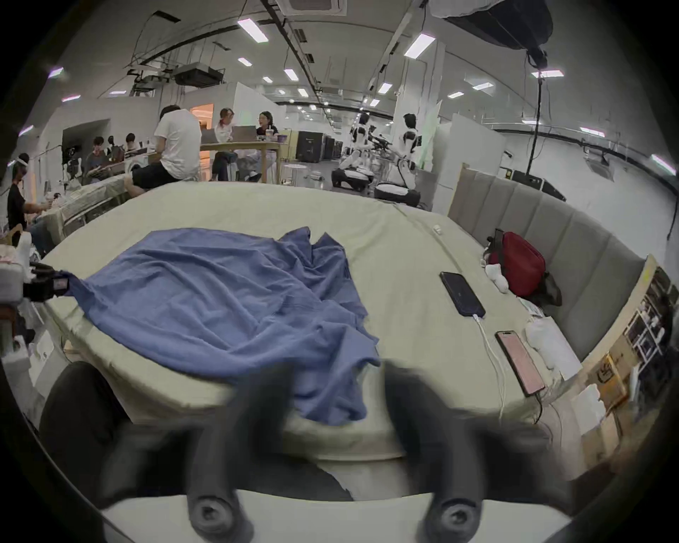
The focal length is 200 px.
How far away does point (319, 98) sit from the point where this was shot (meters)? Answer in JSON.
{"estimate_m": 6.019}
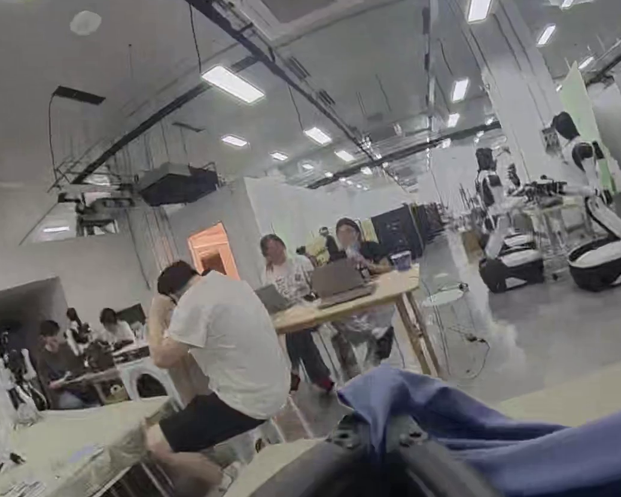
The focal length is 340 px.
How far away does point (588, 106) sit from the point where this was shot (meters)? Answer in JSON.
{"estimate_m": 2.398}
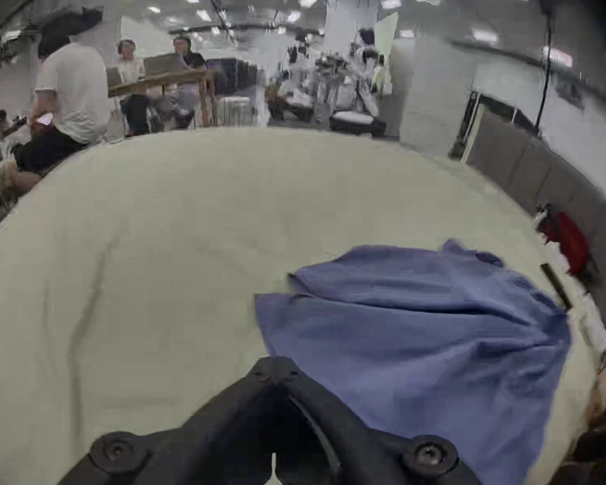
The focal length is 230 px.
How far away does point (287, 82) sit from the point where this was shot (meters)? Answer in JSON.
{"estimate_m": 2.917}
